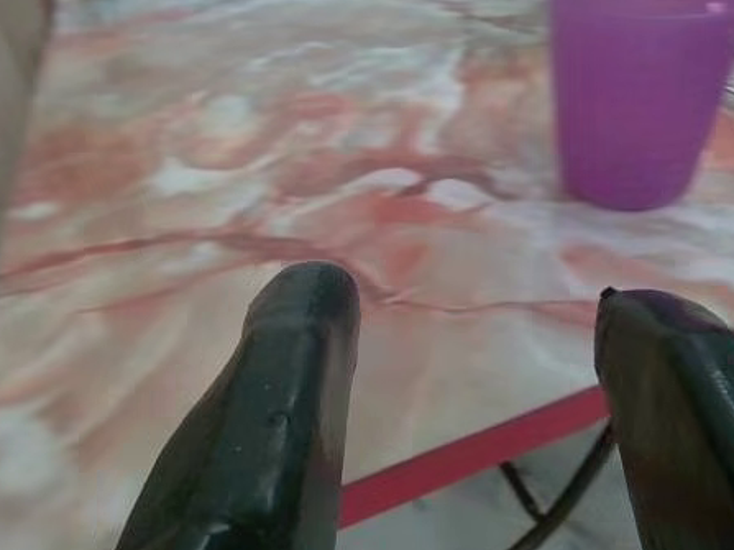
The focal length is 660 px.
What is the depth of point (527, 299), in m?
0.230
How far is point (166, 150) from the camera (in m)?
0.352
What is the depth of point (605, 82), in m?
0.230
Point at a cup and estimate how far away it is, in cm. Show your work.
Pixel: (646, 81)
Edge pixels: (552, 87), (726, 87)
Size in pixels = 726 − 552 = 174 px
True size ≈ 6.2 cm
Depth = focal length × true size ÷ size in pixels = 660 × 6.2 ÷ 174 = 23.5 cm
